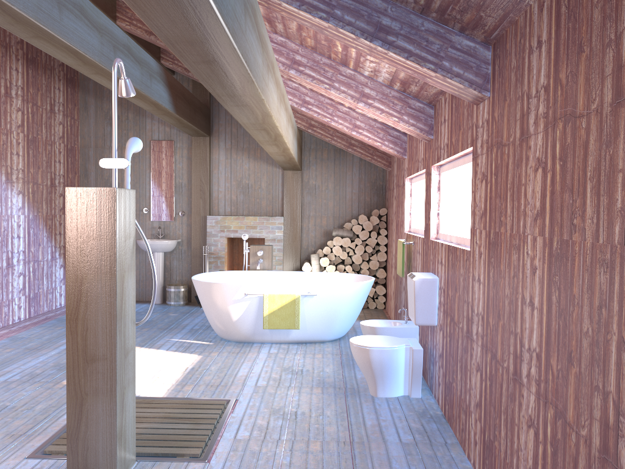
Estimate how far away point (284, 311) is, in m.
5.373
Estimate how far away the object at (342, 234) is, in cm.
770.6
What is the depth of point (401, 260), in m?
5.443
